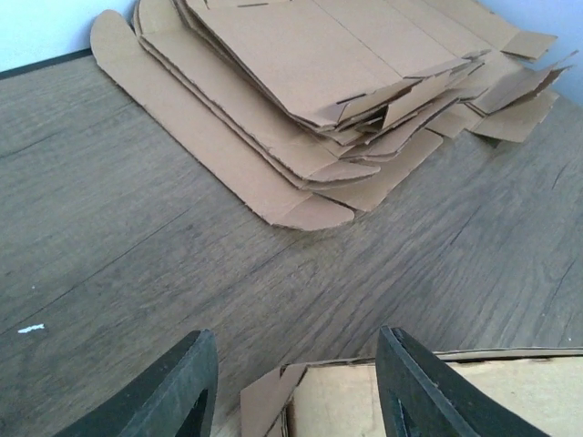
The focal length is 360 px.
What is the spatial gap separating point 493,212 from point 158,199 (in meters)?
0.340

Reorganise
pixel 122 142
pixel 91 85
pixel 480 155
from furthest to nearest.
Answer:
pixel 480 155 → pixel 91 85 → pixel 122 142

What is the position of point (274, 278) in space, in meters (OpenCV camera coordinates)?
(-0.016, 0.045, 0.285)

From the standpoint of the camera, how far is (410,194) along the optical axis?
0.370m

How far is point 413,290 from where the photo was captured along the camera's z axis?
12.08 inches

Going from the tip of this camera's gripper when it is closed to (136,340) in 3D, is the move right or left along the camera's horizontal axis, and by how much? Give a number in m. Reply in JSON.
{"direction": "left", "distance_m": 0.107}

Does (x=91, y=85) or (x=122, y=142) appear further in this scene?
(x=91, y=85)

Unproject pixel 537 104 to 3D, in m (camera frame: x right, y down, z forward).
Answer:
(0.327, -0.158, 0.475)

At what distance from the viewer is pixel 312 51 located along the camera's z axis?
43.3 cm

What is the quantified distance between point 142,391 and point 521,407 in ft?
0.484

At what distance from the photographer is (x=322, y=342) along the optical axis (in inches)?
10.45

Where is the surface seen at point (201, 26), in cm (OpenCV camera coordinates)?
(-10.9, -22.7, 41.2)

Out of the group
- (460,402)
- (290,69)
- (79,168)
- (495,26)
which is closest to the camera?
(460,402)

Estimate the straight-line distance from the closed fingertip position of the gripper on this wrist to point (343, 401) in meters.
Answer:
0.040

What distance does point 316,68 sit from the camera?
415 millimetres

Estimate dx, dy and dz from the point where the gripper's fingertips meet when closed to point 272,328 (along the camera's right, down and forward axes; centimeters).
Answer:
(-1.7, 4.4, 16.8)

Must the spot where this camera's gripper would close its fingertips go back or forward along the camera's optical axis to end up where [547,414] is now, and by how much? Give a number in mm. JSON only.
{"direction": "forward", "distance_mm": 47}

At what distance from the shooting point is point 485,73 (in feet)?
1.747

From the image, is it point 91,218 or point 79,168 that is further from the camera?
point 79,168

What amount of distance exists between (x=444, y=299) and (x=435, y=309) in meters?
0.014

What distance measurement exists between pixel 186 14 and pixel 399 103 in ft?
0.884

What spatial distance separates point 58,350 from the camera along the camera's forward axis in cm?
22.5

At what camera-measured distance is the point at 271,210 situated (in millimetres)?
314

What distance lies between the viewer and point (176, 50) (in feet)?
1.284

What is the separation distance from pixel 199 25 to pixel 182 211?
0.249 m

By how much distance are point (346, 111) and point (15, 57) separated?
337 mm

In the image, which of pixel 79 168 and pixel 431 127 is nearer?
pixel 79 168
